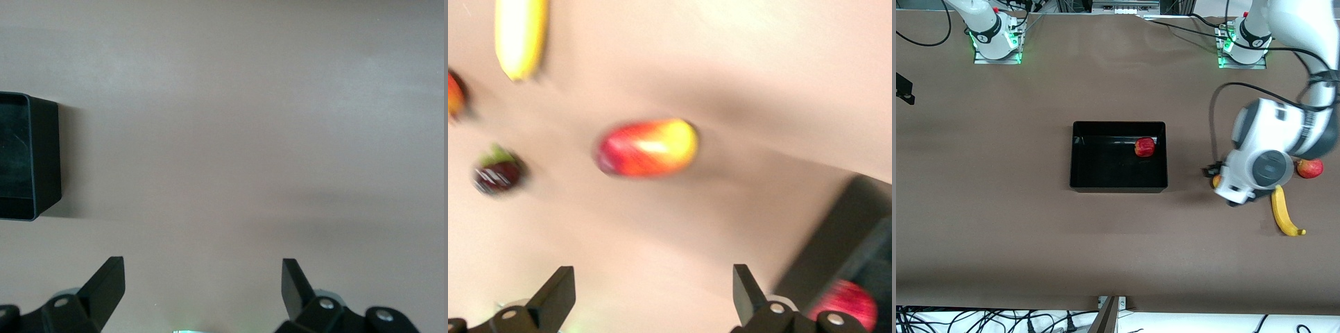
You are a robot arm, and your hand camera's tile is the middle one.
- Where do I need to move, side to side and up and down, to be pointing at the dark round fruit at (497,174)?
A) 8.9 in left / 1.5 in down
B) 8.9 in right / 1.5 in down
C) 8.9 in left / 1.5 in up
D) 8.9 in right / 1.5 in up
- C)
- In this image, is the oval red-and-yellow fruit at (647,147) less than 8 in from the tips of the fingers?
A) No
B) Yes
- B)
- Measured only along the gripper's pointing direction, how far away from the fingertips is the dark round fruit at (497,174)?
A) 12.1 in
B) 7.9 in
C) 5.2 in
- B)
